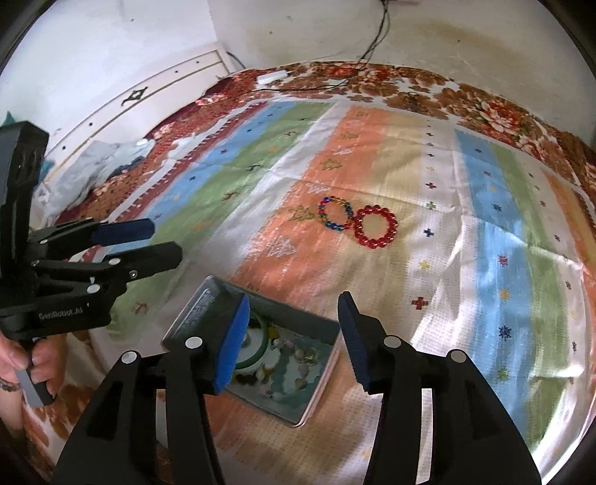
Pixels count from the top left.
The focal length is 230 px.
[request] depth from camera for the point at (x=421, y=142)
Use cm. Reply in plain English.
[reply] In camera coordinates, the point at (x=421, y=142) has a depth of 43.8 centimetres.
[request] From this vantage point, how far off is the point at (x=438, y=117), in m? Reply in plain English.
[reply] In this image, the depth of the point at (x=438, y=117) is roughly 0.533 metres.
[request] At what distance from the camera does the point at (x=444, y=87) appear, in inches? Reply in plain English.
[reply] The point at (x=444, y=87) appears at a camera distance of 23.2 inches.
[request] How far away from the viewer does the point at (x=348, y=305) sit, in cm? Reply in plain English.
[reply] The camera sees the point at (x=348, y=305) at a depth of 10.3 centimetres.
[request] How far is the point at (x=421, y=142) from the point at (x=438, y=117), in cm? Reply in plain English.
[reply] The actual distance between the point at (x=421, y=142) and the point at (x=438, y=117) is close to 24.2 centimetres.
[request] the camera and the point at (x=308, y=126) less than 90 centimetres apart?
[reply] Yep
